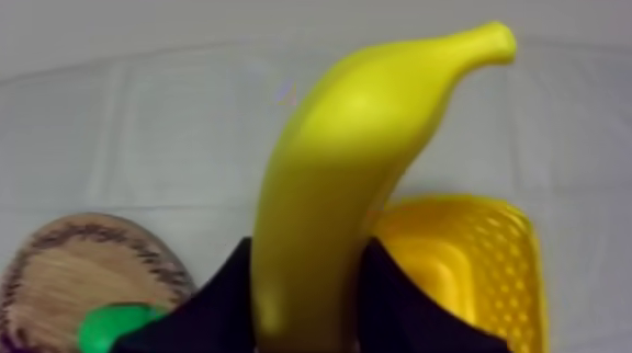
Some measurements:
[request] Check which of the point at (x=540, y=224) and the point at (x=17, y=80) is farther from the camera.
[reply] The point at (x=17, y=80) is more distant.
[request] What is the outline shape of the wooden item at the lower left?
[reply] Round
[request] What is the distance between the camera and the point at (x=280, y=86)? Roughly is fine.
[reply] I'd say 47 centimeters.
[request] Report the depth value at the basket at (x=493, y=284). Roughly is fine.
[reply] About 36 centimeters.
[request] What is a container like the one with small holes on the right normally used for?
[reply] Holding or storing small items
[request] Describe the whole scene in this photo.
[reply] A large yellow banana is held up close to the camera between dark gripper fingers. Behind it is a pale, creased surface with a yellow basket on the right and a round wooden board on the left. A bright green object is partly visible at the lower left.
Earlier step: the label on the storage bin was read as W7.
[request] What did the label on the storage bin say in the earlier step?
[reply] W7
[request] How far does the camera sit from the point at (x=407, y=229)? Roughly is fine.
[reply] Close to 37 centimeters.
